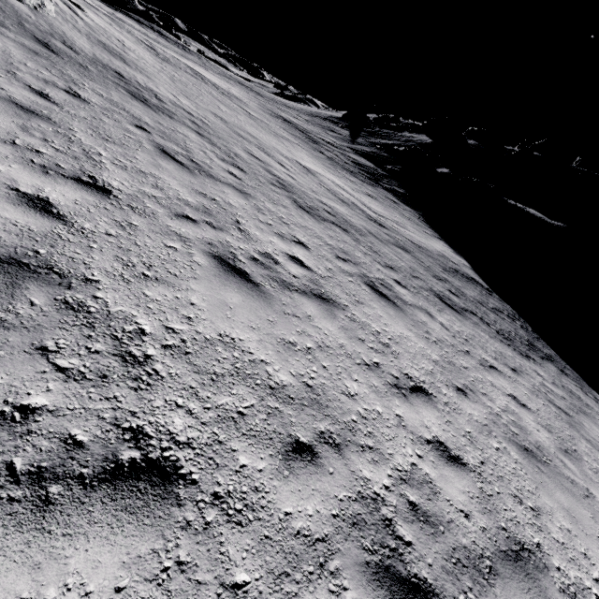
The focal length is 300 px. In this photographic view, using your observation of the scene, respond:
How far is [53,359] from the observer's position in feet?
7.54

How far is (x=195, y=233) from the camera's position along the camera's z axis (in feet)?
16.0

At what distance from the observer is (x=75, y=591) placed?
152 cm

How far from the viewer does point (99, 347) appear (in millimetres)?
2564

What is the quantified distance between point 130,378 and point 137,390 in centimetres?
13

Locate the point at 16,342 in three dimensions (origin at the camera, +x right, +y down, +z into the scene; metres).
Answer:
(-2.13, 0.32, 2.25)

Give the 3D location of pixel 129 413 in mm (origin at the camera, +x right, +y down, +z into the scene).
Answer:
(-1302, 871, 2295)

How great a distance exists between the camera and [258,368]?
132 inches

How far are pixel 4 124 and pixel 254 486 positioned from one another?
593 centimetres

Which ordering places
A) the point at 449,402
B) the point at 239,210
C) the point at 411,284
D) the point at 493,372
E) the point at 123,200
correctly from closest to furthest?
the point at 123,200
the point at 449,402
the point at 239,210
the point at 493,372
the point at 411,284

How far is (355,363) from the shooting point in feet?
14.7

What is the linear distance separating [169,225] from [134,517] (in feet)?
12.8

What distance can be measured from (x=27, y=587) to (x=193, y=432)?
113 cm

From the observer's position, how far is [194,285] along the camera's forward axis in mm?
3859

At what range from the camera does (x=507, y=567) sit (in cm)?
308

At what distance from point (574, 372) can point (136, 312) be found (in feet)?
50.6

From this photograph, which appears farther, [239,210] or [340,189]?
[340,189]

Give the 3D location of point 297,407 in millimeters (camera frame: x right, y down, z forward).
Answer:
(-25, 1162, 3221)

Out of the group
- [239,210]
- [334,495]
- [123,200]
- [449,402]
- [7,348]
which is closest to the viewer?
[7,348]

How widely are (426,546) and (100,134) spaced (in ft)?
26.5

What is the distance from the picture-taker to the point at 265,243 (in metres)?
6.07

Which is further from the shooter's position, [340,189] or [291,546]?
[340,189]

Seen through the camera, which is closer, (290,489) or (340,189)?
(290,489)
